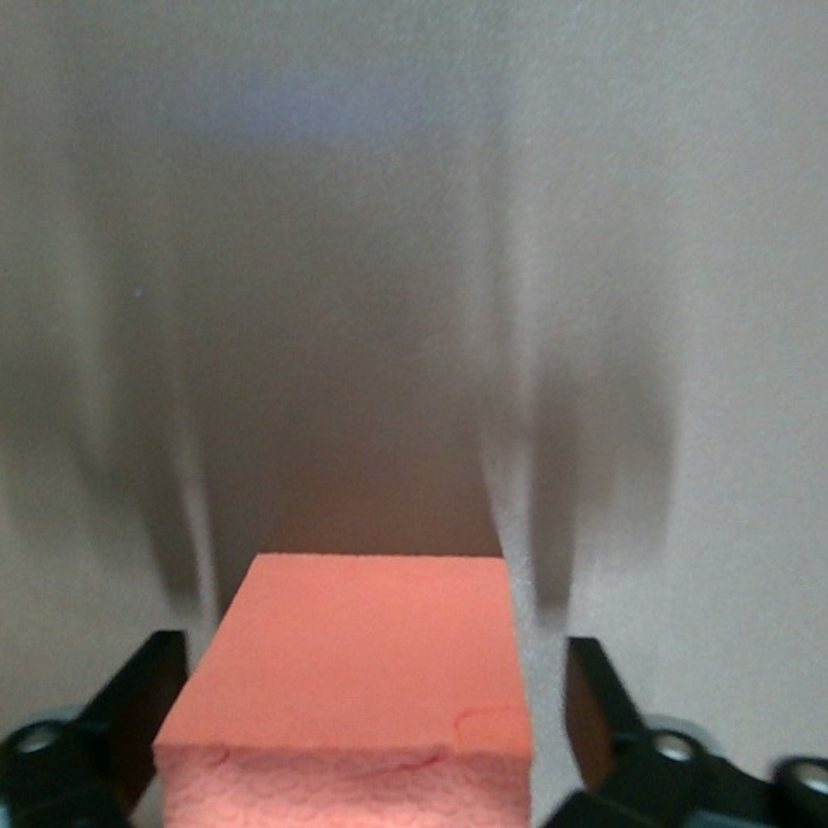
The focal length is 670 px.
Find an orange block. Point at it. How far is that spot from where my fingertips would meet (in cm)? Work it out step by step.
Where the fingertips would meet: at (377, 674), depth ≈ 16.4 cm
Orange block: at (354, 697), depth ≈ 11.1 cm
Forward = object depth − fingertip depth = 11.1 − 16.4 = -5.3 cm
Right of the fingertips ≈ 0.0 cm
Down from the fingertips ≈ -1.6 cm
Distance = √(forward² + right² + down²) = √((-5.3)² + 0.0² + (-1.6)²) = 5.5 cm
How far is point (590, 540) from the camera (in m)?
0.156
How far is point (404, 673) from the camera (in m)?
0.117
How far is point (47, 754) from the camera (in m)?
0.102
